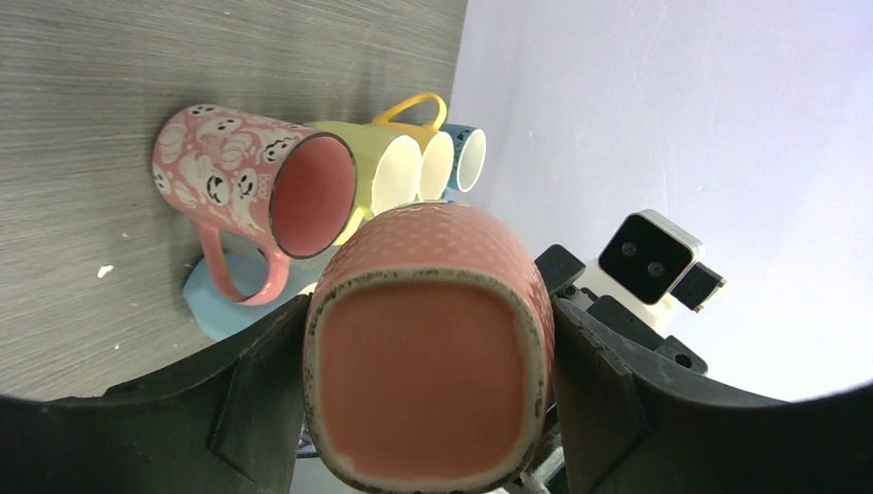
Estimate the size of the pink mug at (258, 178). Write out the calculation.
True size: about 12.6 cm
Opposite edges: (215, 105), (306, 258)
Apparent size = sqrt((306 - 215)^2 + (258 - 105)^2) = 178 px
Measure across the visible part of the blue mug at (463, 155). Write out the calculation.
True size: about 8.3 cm
Opposite edges: (463, 126), (463, 191)
Apparent size = 191 - 126 = 65 px
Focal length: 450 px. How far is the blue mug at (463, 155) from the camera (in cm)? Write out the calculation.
Depth = focal length * true size / apparent size = 450 * 8.3 / 65 = 57.5 cm
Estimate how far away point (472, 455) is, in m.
0.101
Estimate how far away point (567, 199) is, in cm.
68.4
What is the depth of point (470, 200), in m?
0.751
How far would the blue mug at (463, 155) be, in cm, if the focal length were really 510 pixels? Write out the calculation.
Depth = focal length * true size / apparent size = 510 * 8.3 / 65 = 65.1 cm
